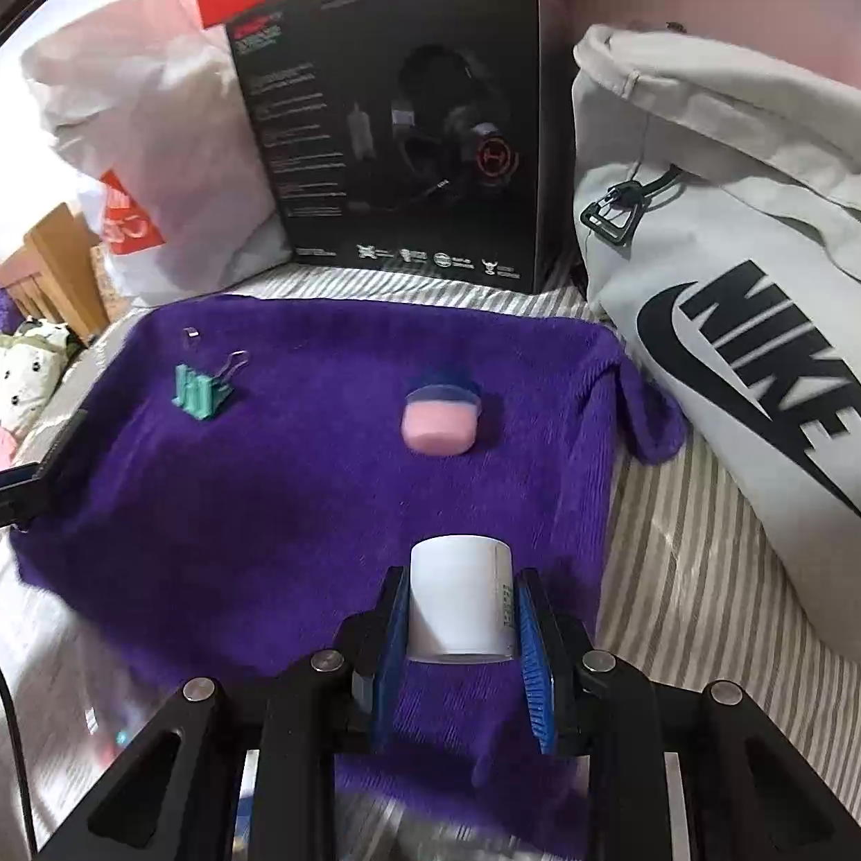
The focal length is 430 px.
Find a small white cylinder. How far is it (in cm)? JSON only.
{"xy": [463, 608], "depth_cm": 9.9}
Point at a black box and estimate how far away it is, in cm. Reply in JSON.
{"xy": [413, 129], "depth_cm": 18.9}
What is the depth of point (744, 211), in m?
0.128
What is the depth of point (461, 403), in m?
0.192
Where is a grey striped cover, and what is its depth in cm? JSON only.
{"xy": [698, 602], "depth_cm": 15.8}
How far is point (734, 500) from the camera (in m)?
0.180
